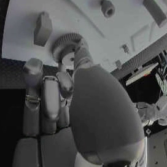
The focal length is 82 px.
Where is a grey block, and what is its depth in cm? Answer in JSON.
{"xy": [42, 29], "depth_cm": 6.5}
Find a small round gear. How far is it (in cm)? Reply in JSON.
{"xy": [66, 47], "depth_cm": 12.4}
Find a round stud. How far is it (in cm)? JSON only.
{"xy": [107, 7], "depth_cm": 6.6}
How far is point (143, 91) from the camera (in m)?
2.207
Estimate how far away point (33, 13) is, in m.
0.070
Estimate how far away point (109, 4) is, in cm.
6.7
